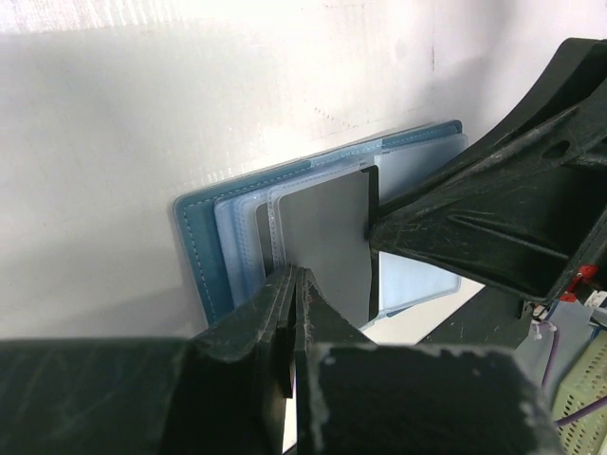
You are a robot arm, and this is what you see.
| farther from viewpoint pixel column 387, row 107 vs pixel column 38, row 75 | pixel column 387, row 107 |
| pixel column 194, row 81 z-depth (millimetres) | 118 |
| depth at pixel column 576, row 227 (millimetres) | 148 |
